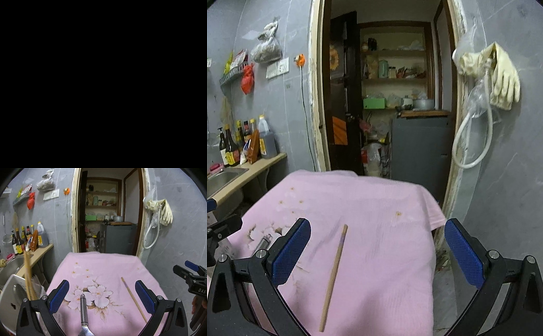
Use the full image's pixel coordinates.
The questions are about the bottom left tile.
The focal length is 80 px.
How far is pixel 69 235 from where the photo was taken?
0.682m

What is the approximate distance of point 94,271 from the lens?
0.369 meters

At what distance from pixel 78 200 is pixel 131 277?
0.784m

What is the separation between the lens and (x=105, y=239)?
1.136 meters

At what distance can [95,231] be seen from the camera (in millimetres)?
1935

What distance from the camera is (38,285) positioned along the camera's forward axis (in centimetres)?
11.2

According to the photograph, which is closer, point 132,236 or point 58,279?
point 58,279

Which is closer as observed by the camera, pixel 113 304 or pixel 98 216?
pixel 113 304

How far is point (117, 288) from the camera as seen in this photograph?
0.290 metres

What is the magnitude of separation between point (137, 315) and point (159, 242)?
741mm

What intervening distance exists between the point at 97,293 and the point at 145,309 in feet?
0.596

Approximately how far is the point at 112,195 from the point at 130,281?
2.106 m

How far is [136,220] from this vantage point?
1.102 metres

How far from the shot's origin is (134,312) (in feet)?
0.641

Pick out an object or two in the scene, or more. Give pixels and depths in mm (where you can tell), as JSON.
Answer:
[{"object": "pink floral cloth", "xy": [103, 268], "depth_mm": 390}, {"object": "peeler", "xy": [83, 312], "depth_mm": 193}, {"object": "white perforated plastic basket", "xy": [7, 292]}]

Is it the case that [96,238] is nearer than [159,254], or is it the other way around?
[159,254]

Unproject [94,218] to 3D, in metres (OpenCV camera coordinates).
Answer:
(-0.178, -0.915, 1.647)

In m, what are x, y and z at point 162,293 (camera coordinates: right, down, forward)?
(0.264, 0.153, 0.247)
